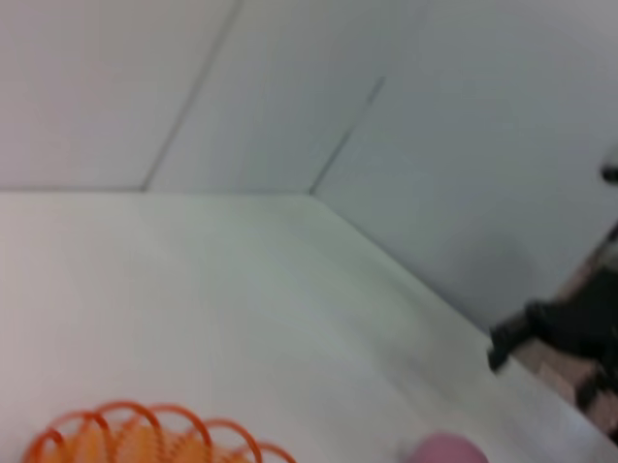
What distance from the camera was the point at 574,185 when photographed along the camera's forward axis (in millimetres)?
783

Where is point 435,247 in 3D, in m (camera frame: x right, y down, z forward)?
(0.184, 0.023, 0.867)

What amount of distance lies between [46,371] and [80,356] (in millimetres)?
27

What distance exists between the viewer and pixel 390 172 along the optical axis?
2.911 feet

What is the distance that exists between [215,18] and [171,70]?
0.199 feet

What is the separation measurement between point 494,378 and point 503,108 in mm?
360

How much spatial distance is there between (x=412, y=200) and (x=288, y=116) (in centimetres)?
25.0

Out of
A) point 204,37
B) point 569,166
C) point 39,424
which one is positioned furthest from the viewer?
point 569,166

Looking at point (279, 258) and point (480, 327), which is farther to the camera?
point (480, 327)

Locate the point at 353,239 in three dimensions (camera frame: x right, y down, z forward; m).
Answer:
(0.065, 0.012, 0.864)

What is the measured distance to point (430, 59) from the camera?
2.792 ft

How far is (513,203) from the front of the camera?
2.679ft

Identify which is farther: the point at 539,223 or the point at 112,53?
the point at 539,223

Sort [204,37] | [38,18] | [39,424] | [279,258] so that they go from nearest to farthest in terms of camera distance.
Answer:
[39,424] → [38,18] → [204,37] → [279,258]

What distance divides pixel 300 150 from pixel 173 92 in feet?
0.957

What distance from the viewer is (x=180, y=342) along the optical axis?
17.06 inches

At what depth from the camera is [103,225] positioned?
50.9cm

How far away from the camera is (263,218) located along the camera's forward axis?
28.95 inches

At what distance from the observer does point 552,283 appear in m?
0.804

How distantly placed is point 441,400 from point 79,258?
0.368 m

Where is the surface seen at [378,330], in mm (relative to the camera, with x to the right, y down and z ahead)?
(76, 109, 645)

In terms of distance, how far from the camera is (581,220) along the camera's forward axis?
2.567ft

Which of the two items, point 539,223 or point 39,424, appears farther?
point 539,223
